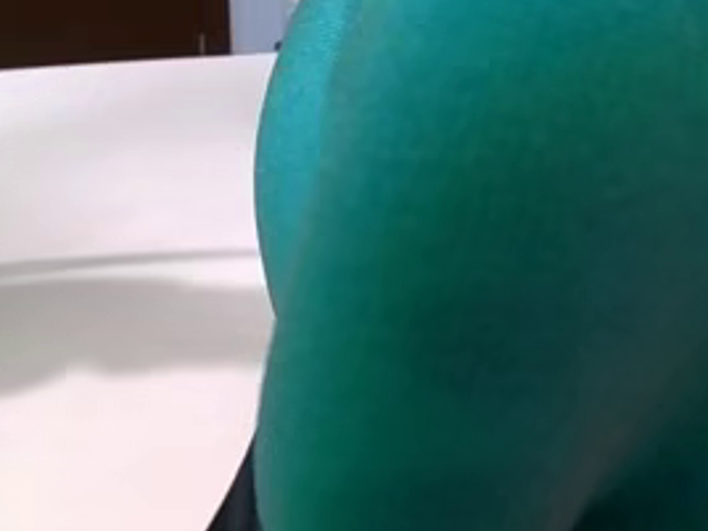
From the lens, the point at (400, 416) is about 54 millimeters away.
The distance from the camera to the point at (247, 511) is 69 millimeters.
Relative to the camera, the point at (270, 389) sits at a depth of 58 millimeters.
